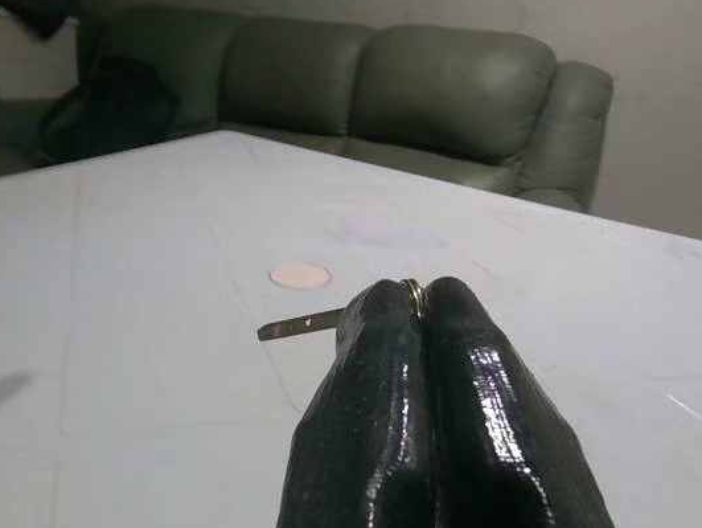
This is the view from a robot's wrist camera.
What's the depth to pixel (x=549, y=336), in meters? 0.376 m.
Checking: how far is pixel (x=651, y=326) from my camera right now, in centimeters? 40.8 cm.
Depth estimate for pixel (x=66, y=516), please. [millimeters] 205 mm.
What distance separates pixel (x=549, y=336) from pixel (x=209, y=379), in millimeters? 233 mm.
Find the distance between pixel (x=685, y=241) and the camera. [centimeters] 60.6 cm.
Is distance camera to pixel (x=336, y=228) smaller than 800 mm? Yes.
